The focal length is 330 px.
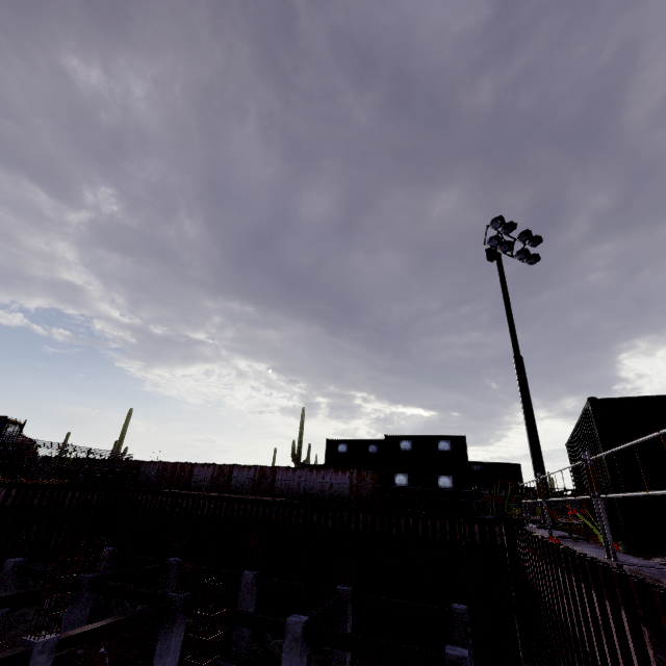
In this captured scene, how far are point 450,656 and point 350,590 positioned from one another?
22.7ft

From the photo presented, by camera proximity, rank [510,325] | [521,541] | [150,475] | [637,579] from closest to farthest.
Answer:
[637,579]
[521,541]
[510,325]
[150,475]

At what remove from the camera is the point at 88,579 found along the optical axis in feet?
46.4

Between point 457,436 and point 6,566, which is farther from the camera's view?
point 457,436

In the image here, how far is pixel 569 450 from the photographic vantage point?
1069cm

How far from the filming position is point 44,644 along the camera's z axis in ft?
27.6

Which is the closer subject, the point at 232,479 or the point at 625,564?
the point at 625,564

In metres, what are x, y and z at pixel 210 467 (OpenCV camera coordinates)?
(-10.30, 11.35, 28.05)

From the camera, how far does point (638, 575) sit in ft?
11.5

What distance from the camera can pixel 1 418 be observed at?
81.5ft

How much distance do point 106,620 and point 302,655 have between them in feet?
20.2

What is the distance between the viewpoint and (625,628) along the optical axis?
11.6ft

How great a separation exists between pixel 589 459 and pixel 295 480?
23.2m

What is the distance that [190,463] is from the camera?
2886cm

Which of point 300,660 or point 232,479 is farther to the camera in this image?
point 232,479

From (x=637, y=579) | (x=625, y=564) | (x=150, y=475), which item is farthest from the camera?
(x=150, y=475)

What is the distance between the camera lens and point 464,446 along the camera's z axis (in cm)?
2452

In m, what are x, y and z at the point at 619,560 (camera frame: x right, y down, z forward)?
(3.88, 3.08, 4.50)

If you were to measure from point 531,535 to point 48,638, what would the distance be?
12703 mm

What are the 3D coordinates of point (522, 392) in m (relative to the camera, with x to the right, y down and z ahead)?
(6.87, 2.17, 12.05)

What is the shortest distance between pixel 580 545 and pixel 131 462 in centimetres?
3517

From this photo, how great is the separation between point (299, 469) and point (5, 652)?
1841cm

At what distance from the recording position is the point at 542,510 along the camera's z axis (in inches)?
412
